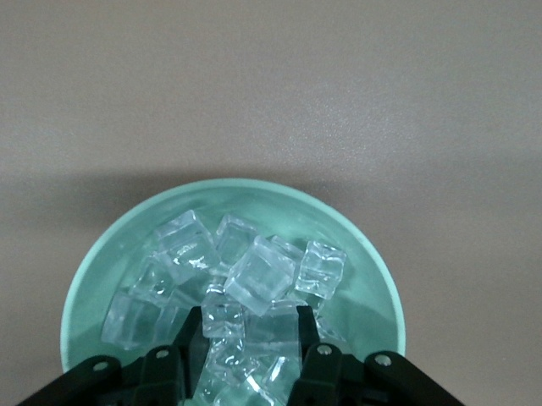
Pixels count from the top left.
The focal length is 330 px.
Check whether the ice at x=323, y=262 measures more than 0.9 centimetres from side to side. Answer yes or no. yes
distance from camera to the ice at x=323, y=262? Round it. approx. 6 inches
